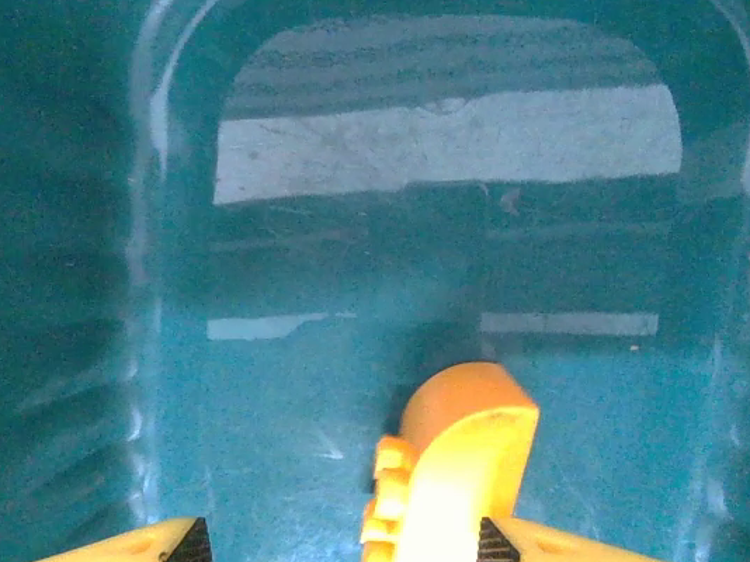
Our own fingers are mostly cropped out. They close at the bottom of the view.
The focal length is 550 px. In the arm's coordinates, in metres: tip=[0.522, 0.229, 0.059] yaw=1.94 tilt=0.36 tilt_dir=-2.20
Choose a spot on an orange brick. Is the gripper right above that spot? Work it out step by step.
Orange brick: pixel (454, 485)
Spot straight below the gripper: (361, 500)
Gap right in the image ≈ 0.017 m
Gap up in the image ≈ 0.008 m
Image right, in the arm's axes = (cos(yaw), sin(yaw)) = (cos(1.94), sin(1.94)) = (-0.361, 0.933)
Image up, in the arm's axes = (-sin(yaw), cos(yaw)) = (-0.933, -0.361)
Move = gap right × image right + gap up × image up = 0.017 × (-0.361, 0.933) + 0.008 × (-0.933, -0.361) = (-0.014, 0.013) m
Target = tip + move = (0.522, 0.229) + (-0.014, 0.013) = (0.508, 0.242) m
Distance to move = √((-0.014)² + 0.013²) = 0.019 m
Lined up (within 0.02 m)? 0.019 < 0.02, so yes
